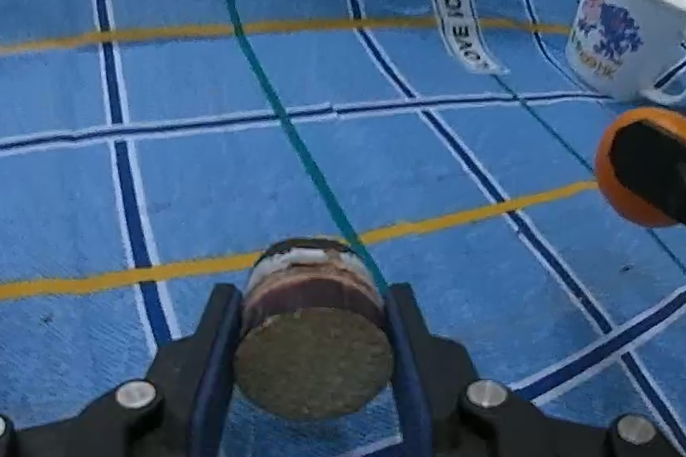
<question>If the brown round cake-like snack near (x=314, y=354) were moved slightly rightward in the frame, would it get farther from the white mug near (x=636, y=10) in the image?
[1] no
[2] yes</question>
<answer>[1] no</answer>
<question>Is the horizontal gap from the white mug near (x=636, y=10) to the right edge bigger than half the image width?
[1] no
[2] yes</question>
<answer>[1] no</answer>
